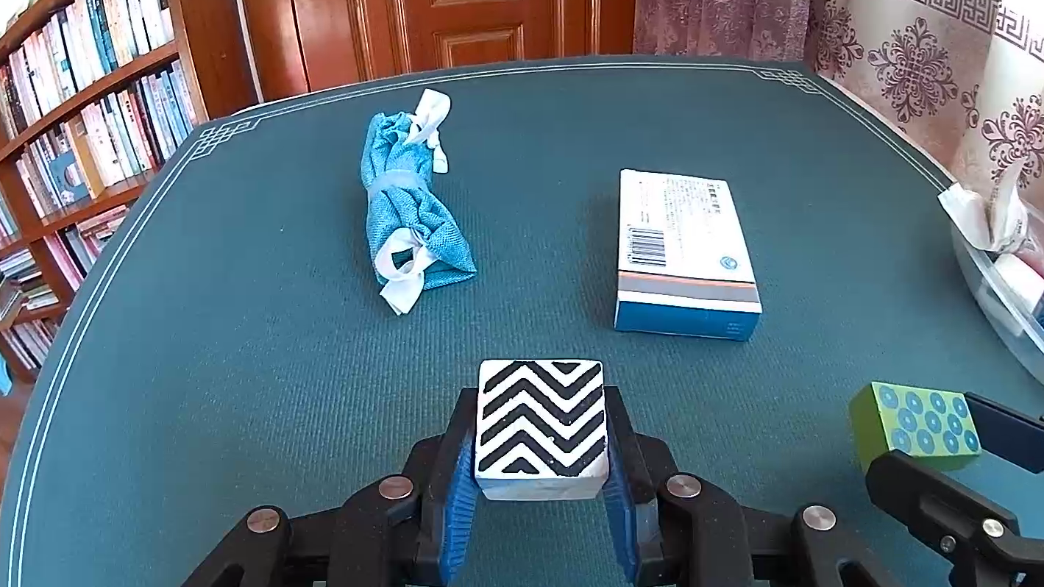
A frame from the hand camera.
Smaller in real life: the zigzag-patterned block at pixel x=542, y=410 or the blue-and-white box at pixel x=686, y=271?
The zigzag-patterned block
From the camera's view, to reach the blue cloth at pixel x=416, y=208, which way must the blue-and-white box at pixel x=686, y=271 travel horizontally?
Left
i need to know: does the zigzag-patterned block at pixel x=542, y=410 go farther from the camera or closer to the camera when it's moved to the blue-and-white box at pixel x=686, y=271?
Farther
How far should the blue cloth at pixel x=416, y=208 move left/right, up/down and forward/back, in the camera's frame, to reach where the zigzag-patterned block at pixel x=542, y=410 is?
5.9 cm right, 6.4 cm down, 10.0 cm back
